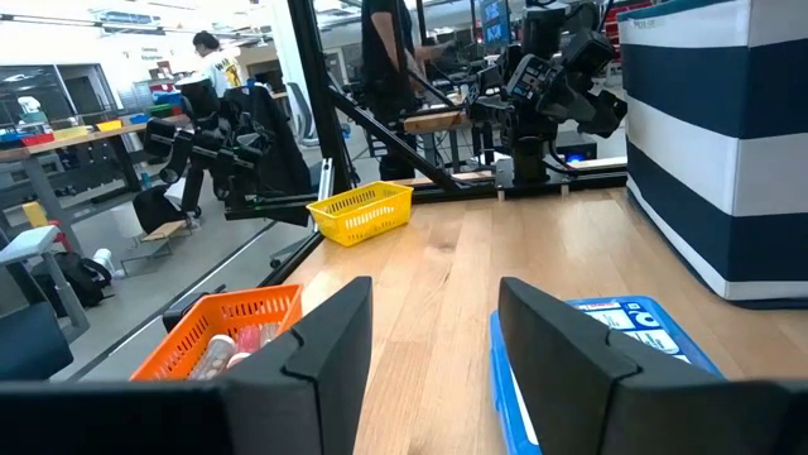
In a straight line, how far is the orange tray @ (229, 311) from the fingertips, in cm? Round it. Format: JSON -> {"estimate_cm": 38}
